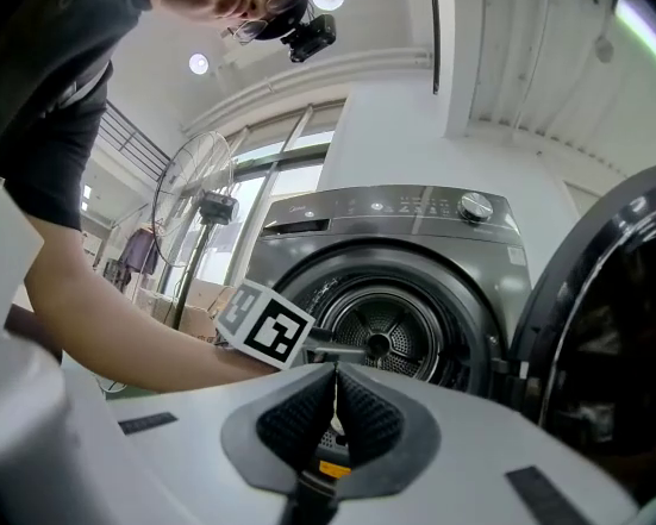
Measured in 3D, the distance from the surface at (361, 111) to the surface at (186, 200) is 3.41 m.
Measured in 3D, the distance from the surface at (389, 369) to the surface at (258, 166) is 2.92 m.
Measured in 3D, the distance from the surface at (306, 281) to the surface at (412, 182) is 1.32 m.
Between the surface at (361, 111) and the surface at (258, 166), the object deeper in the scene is the surface at (258, 166).
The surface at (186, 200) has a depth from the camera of 2.97 m.
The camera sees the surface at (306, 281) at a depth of 0.35 m.
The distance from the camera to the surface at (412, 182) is 1.27 m.
